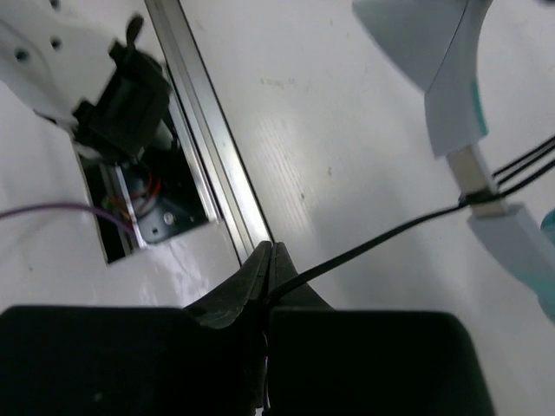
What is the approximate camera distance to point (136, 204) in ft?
1.189

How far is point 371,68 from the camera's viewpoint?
397 mm

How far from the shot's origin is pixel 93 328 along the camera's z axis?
0.106ft

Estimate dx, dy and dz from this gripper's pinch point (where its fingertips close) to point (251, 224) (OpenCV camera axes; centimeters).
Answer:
(-3.0, 0.0, 21.1)

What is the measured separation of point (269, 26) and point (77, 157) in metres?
0.271

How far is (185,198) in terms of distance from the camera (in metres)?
0.364

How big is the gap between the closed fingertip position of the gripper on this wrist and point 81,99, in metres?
0.169

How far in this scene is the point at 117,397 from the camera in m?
0.029

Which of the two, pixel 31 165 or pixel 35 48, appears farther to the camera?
pixel 31 165

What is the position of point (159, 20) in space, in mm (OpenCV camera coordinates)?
(-159, -234, 426)

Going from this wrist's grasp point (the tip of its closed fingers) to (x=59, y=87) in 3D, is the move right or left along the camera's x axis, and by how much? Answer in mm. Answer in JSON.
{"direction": "left", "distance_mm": 132}

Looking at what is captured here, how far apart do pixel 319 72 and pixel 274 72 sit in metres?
0.053

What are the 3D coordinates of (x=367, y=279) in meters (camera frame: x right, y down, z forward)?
(0.083, 0.075, 0.346)

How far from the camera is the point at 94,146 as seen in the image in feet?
0.821

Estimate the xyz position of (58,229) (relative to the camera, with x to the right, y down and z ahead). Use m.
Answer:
(-0.241, 0.025, 0.359)

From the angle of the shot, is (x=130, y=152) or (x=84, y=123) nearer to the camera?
(x=84, y=123)

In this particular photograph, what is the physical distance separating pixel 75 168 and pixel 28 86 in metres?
0.192

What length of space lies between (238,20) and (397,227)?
1.019 ft

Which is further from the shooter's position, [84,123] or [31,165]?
[31,165]

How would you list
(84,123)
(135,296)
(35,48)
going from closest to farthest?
(35,48) → (84,123) → (135,296)

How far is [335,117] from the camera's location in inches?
15.14

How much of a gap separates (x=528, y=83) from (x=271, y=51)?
30.2 centimetres

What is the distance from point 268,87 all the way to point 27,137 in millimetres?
279

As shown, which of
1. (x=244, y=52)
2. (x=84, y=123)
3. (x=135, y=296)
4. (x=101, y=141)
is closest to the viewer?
(x=84, y=123)

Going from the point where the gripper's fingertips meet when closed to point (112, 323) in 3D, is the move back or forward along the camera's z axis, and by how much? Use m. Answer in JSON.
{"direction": "back", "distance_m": 0.116}

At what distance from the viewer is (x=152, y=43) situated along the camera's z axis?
397 millimetres

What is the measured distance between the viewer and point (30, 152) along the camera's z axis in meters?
0.377
